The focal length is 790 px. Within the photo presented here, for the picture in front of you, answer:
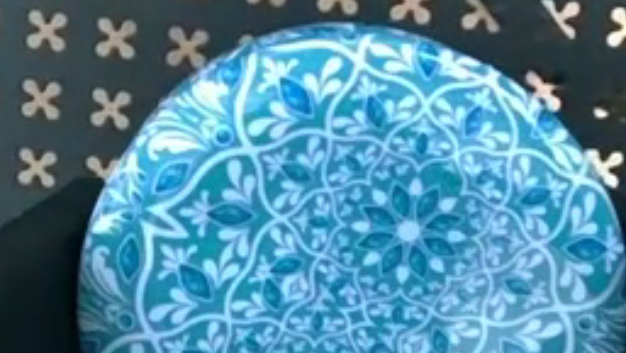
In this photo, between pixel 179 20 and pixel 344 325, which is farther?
pixel 179 20

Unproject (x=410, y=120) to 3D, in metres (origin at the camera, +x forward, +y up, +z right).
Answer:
(0.082, 0.006, 0.010)

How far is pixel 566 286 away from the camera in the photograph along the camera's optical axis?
88 mm

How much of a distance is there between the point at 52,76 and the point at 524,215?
78 millimetres

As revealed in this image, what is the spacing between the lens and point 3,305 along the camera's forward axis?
71mm

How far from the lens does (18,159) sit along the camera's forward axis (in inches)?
5.03

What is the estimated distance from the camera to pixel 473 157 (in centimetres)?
8.4

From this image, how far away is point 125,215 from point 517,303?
4.3 centimetres

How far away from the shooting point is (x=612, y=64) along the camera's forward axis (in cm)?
12.4

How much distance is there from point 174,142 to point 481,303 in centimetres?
3.7

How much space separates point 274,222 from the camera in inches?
3.32

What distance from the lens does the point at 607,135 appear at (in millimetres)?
127

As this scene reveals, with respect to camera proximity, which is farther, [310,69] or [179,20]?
[179,20]

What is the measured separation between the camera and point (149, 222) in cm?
8.3

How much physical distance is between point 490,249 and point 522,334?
1.0 centimetres

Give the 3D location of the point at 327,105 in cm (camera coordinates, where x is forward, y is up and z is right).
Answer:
(8.2, 0.7, 0.1)

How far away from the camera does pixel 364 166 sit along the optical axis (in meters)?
0.08

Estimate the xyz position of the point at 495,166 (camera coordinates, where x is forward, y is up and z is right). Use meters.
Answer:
(0.084, 0.001, 0.019)
